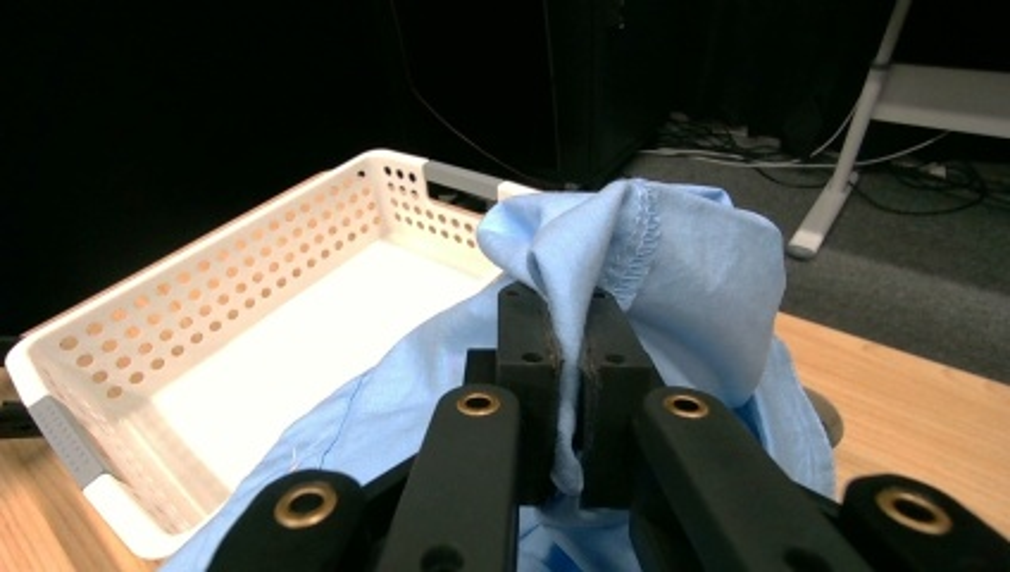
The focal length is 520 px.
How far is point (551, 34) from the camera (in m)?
1.296
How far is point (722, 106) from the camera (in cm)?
192.0
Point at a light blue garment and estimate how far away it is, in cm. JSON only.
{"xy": [653, 241], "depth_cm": 11.1}
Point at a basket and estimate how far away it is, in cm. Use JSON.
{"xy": [170, 375], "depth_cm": 36.9}
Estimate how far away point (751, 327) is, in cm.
12.6
